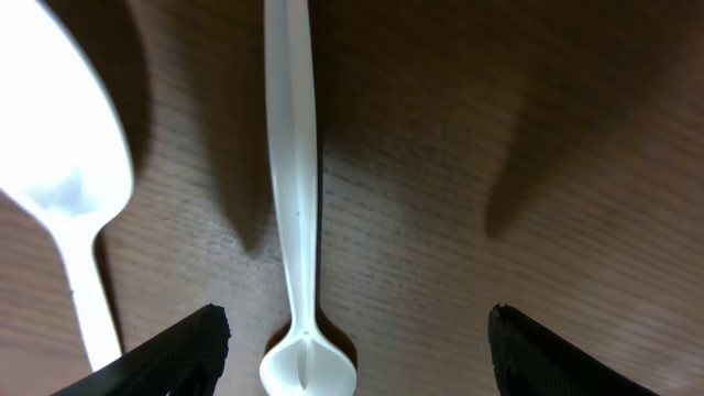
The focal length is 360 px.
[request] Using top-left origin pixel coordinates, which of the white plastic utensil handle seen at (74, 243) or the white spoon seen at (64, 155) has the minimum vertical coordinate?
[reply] The white spoon
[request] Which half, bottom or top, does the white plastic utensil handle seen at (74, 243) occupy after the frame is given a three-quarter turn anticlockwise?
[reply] Top
